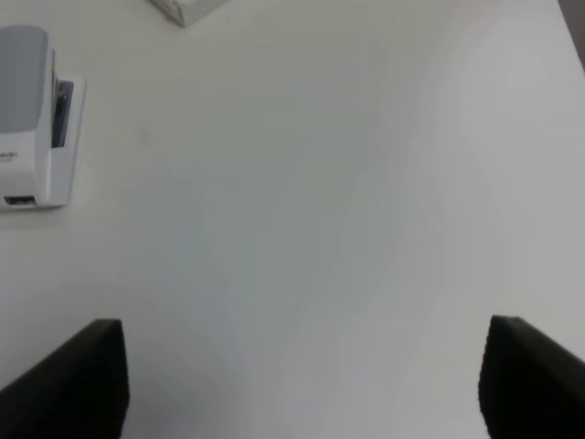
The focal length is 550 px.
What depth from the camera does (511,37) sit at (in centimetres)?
50.3

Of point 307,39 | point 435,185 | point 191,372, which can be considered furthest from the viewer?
point 307,39

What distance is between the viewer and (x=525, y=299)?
39.3 centimetres

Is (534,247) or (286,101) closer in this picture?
(534,247)

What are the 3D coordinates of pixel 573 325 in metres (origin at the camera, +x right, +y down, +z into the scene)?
(0.195, 0.070, 0.383)

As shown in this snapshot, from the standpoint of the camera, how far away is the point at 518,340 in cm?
11.4

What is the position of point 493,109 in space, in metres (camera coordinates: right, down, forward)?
(0.171, -0.096, 0.468)

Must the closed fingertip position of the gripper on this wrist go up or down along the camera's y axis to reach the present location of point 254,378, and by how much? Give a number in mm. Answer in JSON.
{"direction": "down", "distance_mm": 74}

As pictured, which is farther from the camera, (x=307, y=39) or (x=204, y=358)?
(x=307, y=39)

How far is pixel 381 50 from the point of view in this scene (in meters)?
0.50

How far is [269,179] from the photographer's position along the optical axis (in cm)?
44.4

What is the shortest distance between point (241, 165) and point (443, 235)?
0.17 metres

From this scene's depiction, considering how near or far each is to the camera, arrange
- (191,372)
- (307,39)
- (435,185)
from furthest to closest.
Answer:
1. (307,39)
2. (435,185)
3. (191,372)

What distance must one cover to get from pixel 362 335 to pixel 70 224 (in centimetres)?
23.8

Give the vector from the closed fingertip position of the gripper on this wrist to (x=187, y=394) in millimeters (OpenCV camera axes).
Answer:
(-73, 84, 251)

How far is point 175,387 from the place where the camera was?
37.3 cm

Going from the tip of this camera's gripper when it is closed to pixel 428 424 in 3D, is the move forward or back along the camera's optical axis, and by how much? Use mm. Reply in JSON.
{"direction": "forward", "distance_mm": 237}

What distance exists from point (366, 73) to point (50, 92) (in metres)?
0.26

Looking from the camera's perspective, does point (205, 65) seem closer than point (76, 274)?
No

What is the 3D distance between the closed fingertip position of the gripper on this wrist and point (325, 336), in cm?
27.1

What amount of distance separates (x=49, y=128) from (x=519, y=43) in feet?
1.33

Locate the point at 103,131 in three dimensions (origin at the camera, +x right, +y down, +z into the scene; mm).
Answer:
(-158, -78, 468)

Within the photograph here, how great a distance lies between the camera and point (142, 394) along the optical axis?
37.2 cm

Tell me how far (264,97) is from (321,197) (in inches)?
4.31

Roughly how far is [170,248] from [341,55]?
0.23m

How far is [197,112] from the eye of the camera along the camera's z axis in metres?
0.47

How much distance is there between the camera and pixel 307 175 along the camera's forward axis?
17.53 inches
